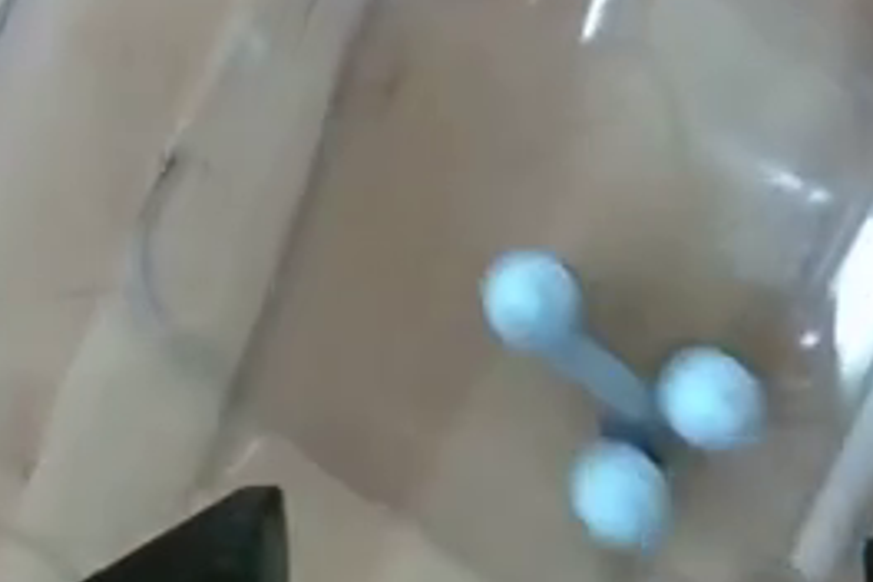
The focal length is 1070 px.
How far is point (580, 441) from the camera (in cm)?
24.0
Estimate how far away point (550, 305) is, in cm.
20.7
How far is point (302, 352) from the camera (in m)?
0.24
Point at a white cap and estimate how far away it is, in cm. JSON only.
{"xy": [620, 481], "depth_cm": 20.5}
